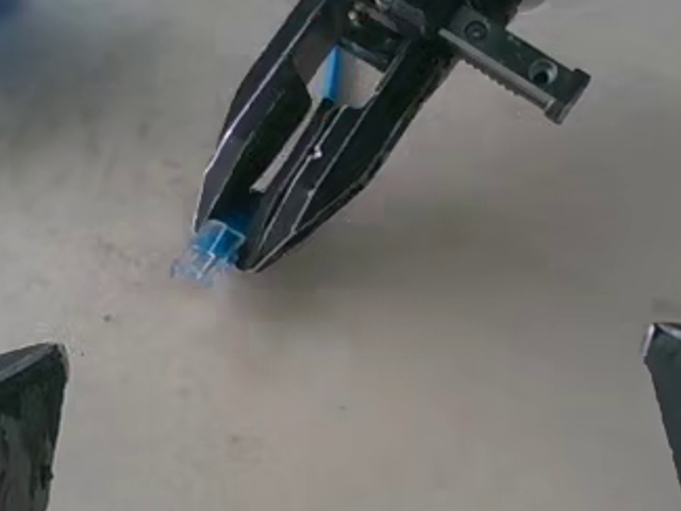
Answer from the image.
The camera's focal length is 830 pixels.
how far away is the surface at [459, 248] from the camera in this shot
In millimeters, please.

239 mm

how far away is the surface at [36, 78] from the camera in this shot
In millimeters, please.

273 mm

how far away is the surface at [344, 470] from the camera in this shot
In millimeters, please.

187 mm

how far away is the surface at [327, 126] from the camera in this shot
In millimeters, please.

217 mm

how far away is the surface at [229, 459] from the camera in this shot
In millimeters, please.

184 mm

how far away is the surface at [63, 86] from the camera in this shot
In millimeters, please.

272 mm

